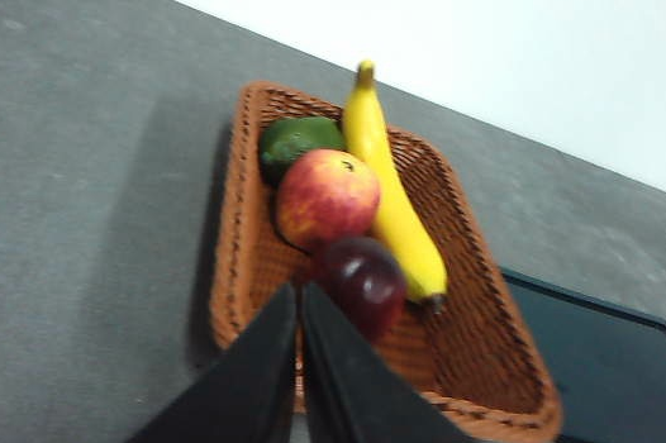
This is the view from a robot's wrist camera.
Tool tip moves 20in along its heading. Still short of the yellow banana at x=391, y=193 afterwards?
no
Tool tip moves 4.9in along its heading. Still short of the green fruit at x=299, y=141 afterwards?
yes
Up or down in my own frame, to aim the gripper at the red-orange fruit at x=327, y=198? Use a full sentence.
In the gripper frame, pointing straight at the red-orange fruit at x=327, y=198 requires the gripper to move down.
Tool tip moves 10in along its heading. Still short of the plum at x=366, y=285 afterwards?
no
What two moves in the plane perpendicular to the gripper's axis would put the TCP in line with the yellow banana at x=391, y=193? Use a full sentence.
The in-plane displacement from the gripper axis to the yellow banana at x=391, y=193 amounts to 68mm right and 101mm down.
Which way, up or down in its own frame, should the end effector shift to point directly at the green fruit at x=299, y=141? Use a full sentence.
For pointing at the green fruit at x=299, y=141, the required vertical shift in the gripper's frame is down.
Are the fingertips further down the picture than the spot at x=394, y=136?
Yes.
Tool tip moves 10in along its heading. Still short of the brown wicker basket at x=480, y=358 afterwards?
no
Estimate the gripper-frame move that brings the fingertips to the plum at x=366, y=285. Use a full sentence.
In the end effector's own frame, reaching the plum at x=366, y=285 takes a move of 36mm right, 104mm down and 170mm forward.
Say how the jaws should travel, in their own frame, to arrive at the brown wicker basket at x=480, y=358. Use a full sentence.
In the end effector's own frame, reaching the brown wicker basket at x=480, y=358 takes a move of 109mm right, 164mm down and 182mm forward.
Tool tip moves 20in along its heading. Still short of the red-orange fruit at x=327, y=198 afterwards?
no
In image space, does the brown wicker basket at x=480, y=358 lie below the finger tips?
Yes.
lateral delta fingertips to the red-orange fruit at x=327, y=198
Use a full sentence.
The side-to-side move that centers the gripper on the red-orange fruit at x=327, y=198 is 17mm right.
